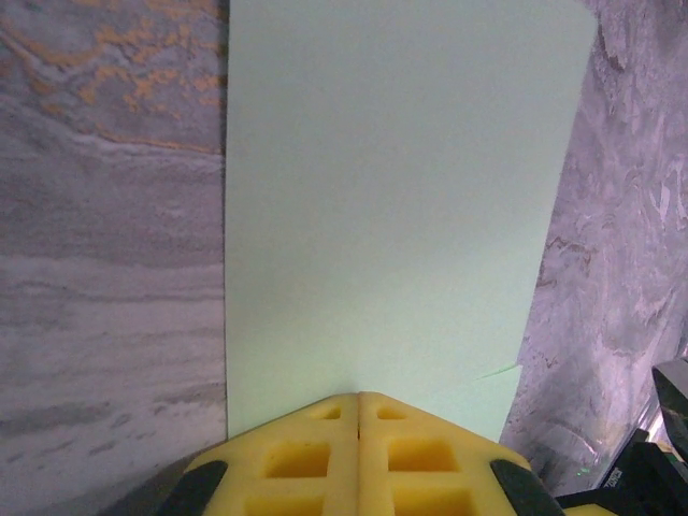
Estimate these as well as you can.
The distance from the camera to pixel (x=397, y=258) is 0.097 m.
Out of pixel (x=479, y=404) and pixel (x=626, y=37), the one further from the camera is pixel (x=626, y=37).
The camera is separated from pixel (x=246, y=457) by 0.065 m.
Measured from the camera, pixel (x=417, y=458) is 0.072 m away.
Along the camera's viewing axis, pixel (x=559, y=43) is 0.130 m out.
